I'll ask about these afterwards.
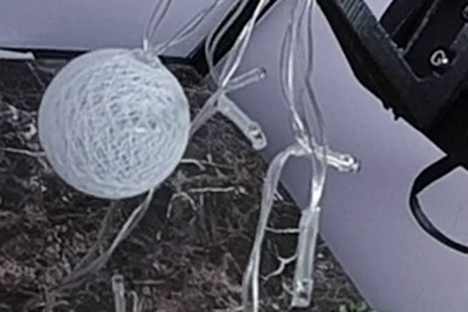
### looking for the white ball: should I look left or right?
left

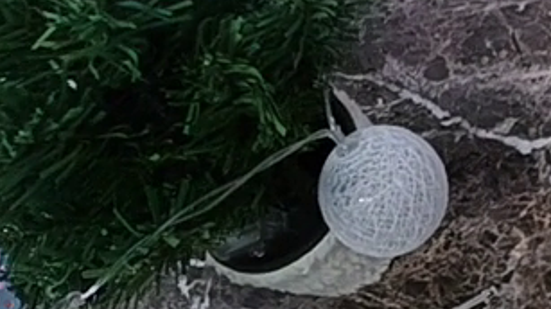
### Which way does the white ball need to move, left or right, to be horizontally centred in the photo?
left

